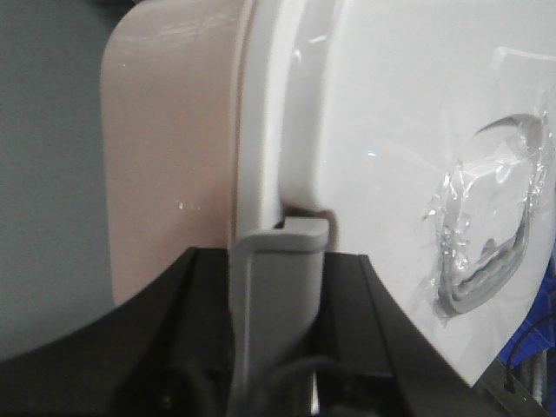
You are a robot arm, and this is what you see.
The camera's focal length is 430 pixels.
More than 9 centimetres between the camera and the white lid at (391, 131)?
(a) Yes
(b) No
(a)
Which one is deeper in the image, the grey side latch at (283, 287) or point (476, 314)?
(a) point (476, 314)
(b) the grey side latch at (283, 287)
(a)
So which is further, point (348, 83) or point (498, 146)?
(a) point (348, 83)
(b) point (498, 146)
(b)
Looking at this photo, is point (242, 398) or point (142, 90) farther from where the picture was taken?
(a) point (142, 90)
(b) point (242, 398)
(a)
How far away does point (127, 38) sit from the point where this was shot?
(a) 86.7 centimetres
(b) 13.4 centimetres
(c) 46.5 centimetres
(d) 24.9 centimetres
(b)
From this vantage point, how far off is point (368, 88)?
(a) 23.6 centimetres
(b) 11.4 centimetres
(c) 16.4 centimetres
(b)
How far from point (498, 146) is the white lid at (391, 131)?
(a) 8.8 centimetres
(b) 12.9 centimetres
(a)
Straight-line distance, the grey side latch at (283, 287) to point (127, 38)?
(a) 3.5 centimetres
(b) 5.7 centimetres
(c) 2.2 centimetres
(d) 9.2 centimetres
(d)
